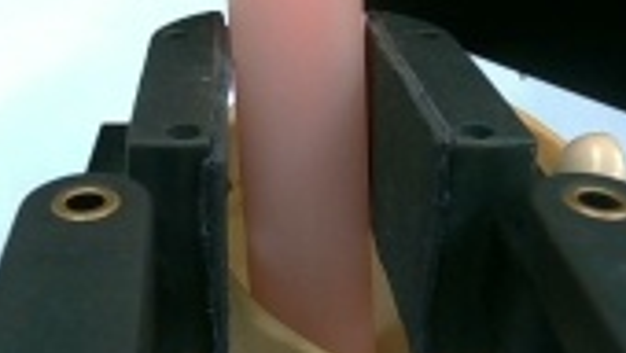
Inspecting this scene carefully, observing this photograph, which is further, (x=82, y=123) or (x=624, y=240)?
(x=82, y=123)

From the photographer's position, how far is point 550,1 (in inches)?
22.72

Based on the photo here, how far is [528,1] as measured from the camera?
1.922 feet

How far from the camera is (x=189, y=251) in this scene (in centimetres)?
8.1

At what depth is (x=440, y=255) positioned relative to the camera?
82 mm

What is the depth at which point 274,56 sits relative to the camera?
85 mm

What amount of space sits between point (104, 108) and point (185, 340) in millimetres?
169

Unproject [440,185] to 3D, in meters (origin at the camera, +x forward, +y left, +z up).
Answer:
(0.078, -0.012, -0.001)

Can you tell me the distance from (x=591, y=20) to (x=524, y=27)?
4.7 centimetres

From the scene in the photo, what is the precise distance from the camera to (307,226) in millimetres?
98

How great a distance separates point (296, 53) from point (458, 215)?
0.024 meters

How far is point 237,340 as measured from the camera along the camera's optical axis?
0.284 feet

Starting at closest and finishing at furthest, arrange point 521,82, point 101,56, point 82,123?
point 82,123 < point 101,56 < point 521,82

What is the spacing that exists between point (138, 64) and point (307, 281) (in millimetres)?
183

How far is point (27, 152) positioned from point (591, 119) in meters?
0.209

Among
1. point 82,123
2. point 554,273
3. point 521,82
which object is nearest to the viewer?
point 554,273

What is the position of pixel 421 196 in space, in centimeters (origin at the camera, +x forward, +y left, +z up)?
(8.2, -1.1, -0.2)

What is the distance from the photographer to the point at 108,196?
2.93 inches

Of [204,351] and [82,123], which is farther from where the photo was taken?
[82,123]

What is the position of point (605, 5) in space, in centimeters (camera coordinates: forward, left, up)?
(55.8, -19.8, 11.8)

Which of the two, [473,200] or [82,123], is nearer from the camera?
[473,200]

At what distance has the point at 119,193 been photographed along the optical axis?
7.5 cm

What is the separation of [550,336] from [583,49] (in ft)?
1.786
